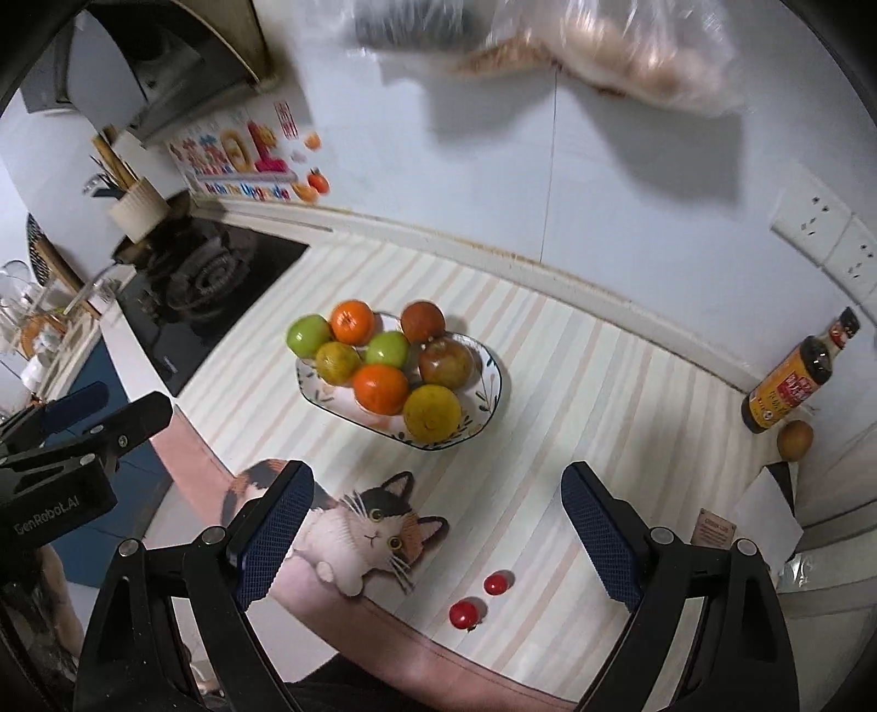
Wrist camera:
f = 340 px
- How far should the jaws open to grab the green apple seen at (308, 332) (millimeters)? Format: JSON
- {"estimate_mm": 60}
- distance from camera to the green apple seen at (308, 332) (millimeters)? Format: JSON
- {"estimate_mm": 411}
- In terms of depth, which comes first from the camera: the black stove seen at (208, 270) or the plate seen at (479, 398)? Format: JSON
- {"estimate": "plate"}
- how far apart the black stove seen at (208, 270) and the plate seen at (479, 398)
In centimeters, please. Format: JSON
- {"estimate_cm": 65.1}
